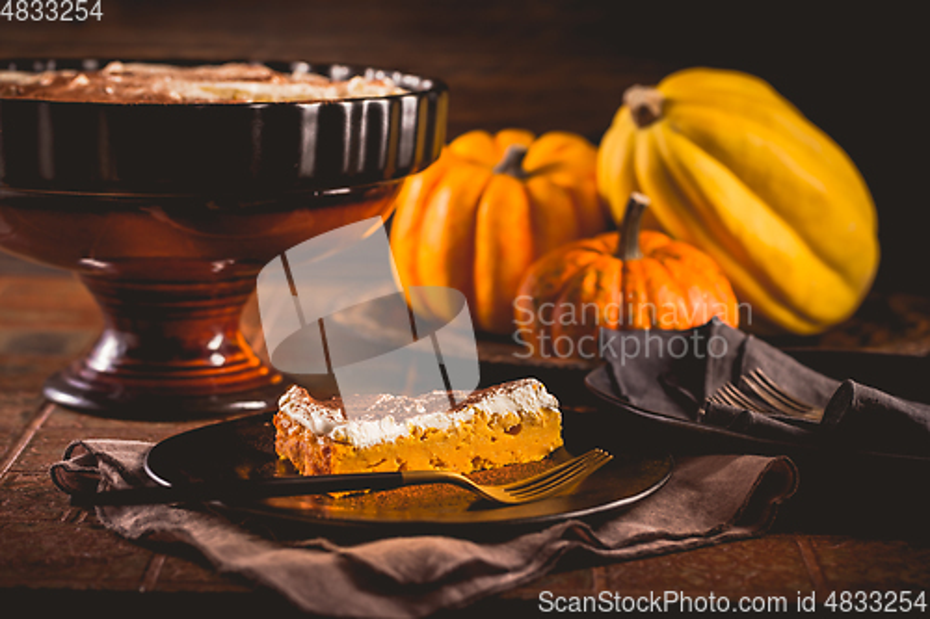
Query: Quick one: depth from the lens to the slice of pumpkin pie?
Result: 59.4 cm
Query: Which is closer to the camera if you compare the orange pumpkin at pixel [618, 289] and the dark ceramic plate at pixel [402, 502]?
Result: the dark ceramic plate
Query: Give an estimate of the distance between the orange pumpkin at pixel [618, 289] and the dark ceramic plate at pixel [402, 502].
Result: 26.7 cm
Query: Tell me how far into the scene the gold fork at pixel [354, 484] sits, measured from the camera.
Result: 55.3 cm
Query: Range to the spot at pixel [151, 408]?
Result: 71.7 cm
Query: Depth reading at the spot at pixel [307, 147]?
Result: 67.2 cm
